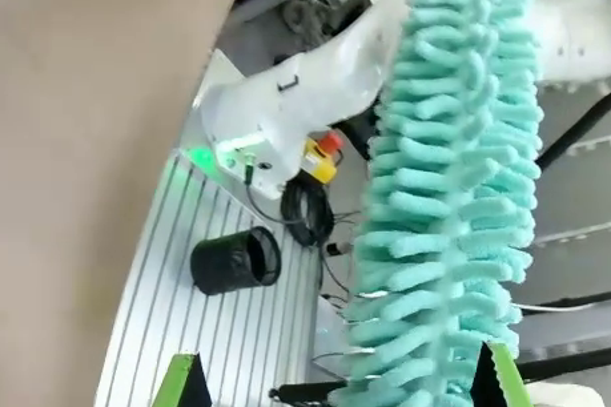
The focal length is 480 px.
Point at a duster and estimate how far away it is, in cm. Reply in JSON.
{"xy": [446, 212], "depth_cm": 18.5}
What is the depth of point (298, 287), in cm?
88.1
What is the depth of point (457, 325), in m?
0.18
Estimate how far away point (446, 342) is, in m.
0.18
